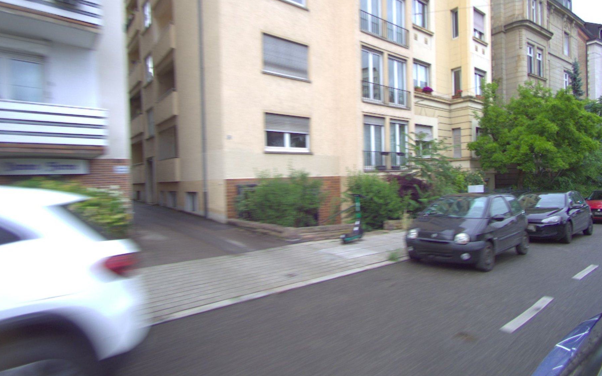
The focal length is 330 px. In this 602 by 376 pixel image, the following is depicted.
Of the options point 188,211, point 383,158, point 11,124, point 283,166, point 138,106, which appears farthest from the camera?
point 138,106

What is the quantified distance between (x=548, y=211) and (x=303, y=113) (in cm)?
862

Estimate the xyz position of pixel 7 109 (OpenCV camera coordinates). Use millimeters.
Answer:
(-5994, -1547, 6725)

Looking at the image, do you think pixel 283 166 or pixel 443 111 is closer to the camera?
pixel 283 166

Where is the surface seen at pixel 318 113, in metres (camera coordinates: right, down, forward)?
(0.72, -3.00, 13.65)

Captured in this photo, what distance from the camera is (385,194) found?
11.4 m

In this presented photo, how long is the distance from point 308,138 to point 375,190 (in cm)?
373

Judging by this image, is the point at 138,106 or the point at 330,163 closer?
the point at 330,163

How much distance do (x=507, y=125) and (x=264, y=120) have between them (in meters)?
16.2

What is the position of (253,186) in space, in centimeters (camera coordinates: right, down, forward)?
(-167, -5, 1159)

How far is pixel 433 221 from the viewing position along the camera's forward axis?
22.1ft

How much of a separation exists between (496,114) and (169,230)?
1767 centimetres

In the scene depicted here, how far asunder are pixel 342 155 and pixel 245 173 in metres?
4.71

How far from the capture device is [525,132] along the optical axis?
16747 mm

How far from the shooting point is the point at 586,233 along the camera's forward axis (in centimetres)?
1088

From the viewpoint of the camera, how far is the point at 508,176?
2460 centimetres

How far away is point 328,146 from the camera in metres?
14.0

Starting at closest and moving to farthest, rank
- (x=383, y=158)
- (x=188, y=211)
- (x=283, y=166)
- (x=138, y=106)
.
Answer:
(x=283, y=166) → (x=188, y=211) → (x=383, y=158) → (x=138, y=106)

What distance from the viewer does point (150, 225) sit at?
36.2ft

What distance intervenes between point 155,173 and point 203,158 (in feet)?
21.4

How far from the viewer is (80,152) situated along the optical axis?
7513 mm

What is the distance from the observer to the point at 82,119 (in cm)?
755

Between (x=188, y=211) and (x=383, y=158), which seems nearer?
(x=188, y=211)
